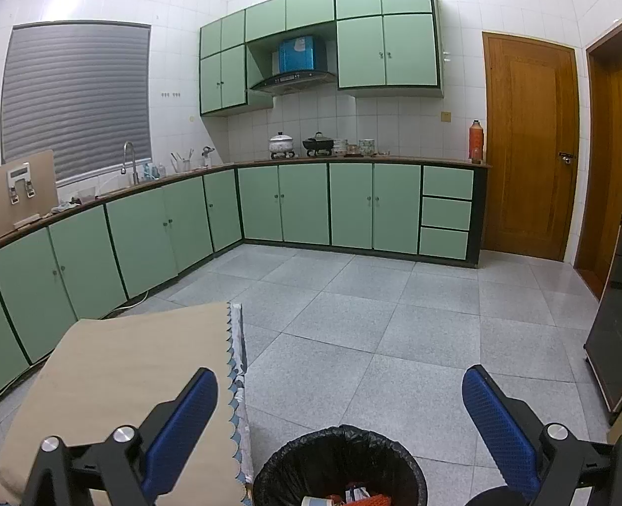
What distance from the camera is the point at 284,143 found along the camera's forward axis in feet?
8.971

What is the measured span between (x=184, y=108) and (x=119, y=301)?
6.602 feet

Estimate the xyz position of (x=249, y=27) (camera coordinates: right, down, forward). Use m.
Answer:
(-0.651, -2.203, 2.339)

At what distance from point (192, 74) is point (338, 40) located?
1.609 m

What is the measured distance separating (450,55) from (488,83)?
0.416m

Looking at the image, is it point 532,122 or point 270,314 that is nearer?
point 270,314

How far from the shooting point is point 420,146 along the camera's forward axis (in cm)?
248.9

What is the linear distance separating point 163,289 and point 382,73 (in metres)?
2.345

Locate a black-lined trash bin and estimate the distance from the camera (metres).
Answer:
[340, 495], 0.599 metres

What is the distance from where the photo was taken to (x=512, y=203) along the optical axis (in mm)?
2278

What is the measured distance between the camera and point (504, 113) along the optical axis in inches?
81.07

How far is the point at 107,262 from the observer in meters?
1.697

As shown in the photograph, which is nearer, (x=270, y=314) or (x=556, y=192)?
(x=270, y=314)

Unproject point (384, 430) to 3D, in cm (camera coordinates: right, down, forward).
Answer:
(24.7, 61.2, 90.9)

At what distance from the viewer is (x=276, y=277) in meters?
2.187

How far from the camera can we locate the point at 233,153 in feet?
11.035

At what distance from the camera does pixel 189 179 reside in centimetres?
230.0

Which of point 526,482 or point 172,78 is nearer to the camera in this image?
point 526,482
